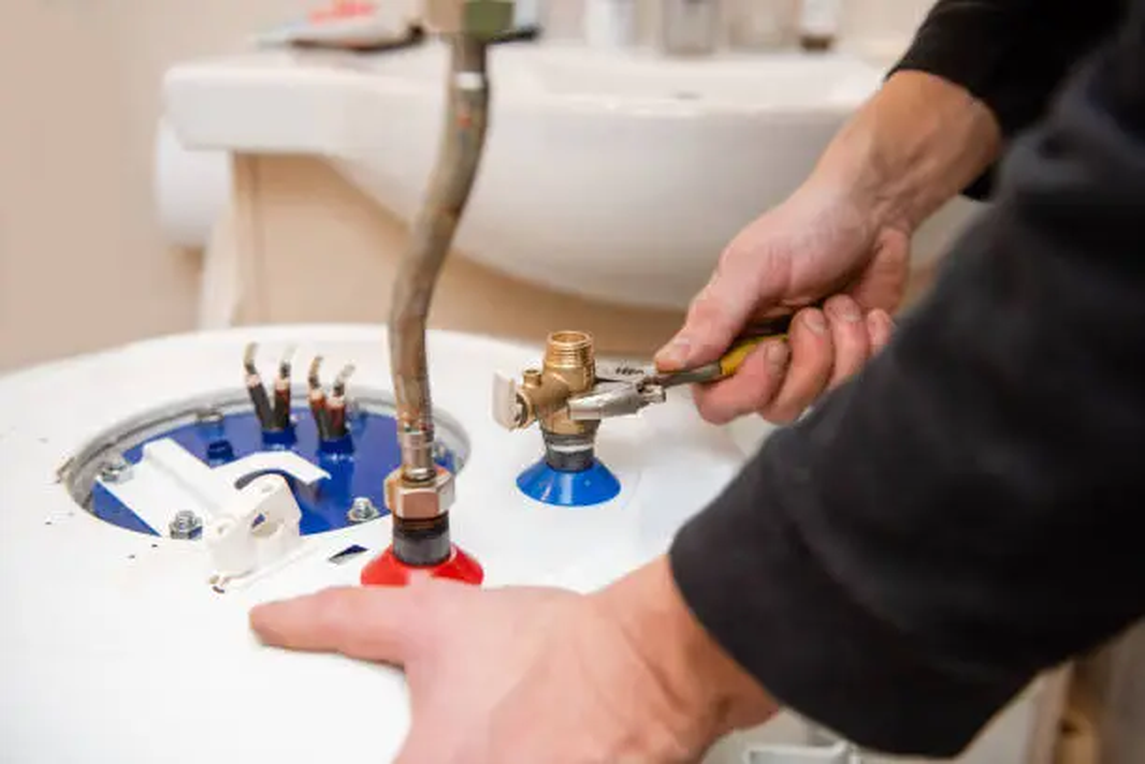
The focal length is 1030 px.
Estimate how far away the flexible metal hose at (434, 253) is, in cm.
28.8
